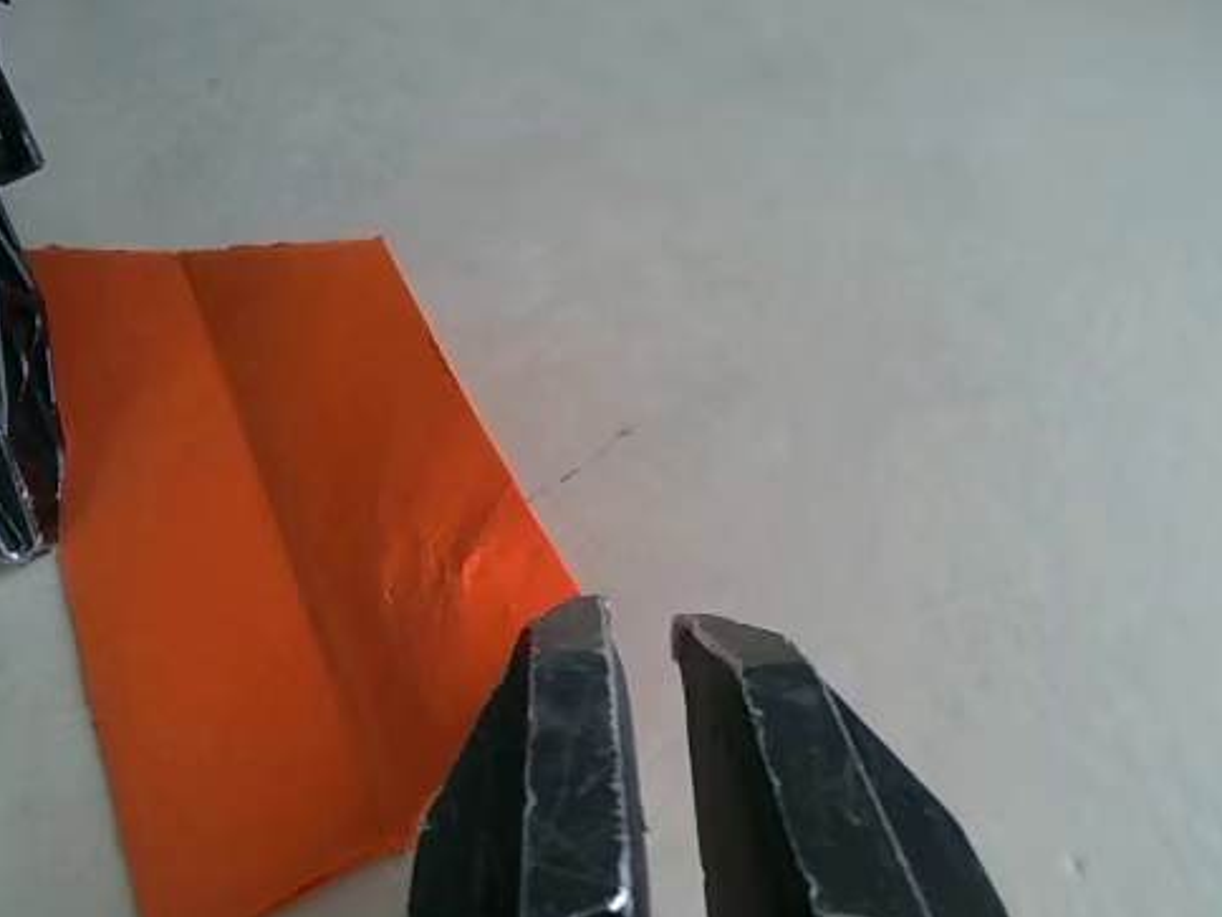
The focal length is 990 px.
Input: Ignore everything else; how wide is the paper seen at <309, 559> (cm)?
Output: 7.2 centimetres
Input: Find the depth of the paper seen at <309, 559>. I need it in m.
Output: 0.146 metres
